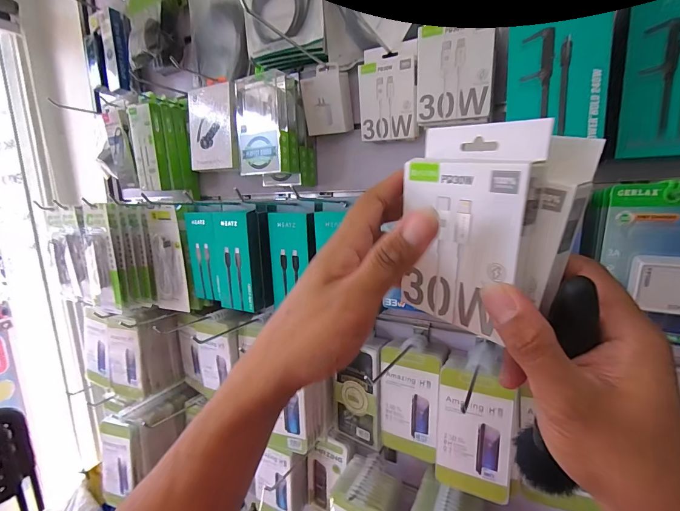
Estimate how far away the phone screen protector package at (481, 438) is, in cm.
44.1
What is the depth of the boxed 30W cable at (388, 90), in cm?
48.3
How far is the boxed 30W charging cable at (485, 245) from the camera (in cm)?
21.1
